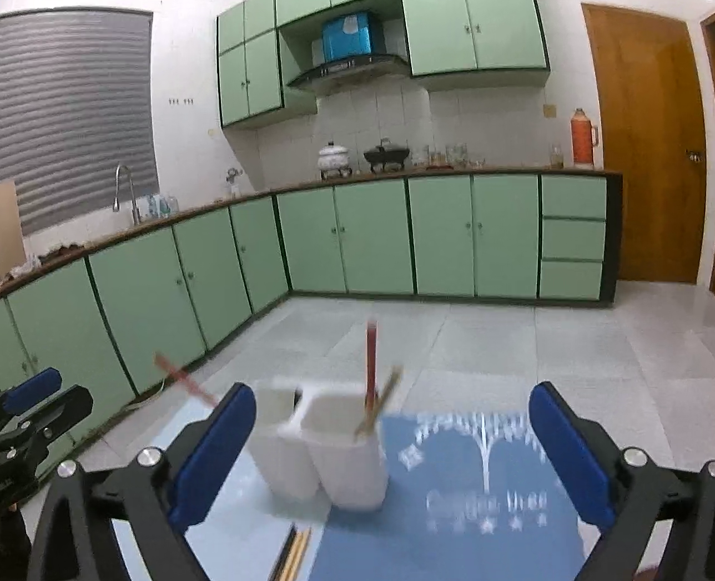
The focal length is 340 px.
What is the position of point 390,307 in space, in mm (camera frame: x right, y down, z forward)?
(200, 104, 2058)

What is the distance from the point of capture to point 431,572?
22.7 centimetres

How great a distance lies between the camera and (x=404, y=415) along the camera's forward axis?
1.465 feet

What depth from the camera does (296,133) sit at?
2573 millimetres

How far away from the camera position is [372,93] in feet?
7.224

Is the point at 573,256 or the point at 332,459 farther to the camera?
the point at 573,256

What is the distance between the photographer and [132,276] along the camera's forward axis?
131.9cm

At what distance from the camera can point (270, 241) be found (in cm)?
224.5

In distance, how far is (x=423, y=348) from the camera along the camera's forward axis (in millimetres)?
1574

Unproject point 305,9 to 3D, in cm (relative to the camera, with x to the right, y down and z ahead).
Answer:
(-41.4, -188.7, 169.9)

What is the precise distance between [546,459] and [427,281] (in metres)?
1.713

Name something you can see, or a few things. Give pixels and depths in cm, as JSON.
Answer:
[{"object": "darker blue mat", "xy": [448, 530], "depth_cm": 26.9}]

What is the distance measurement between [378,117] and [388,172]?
65.8 centimetres

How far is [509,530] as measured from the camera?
9.79 inches

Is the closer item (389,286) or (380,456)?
(380,456)

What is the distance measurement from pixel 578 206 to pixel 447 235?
752 millimetres

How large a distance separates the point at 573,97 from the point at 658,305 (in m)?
1.447

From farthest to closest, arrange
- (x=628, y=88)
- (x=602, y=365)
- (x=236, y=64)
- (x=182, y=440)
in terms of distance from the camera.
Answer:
1. (x=236, y=64)
2. (x=628, y=88)
3. (x=602, y=365)
4. (x=182, y=440)
